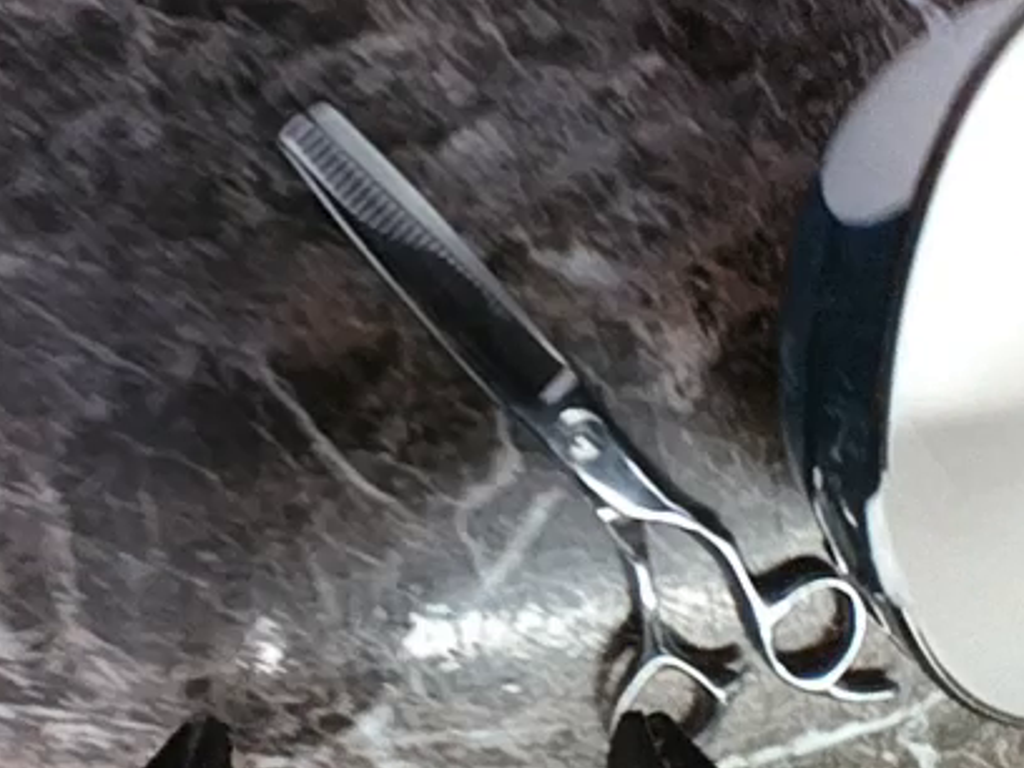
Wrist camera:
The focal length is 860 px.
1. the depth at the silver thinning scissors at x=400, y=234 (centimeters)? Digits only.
15.1
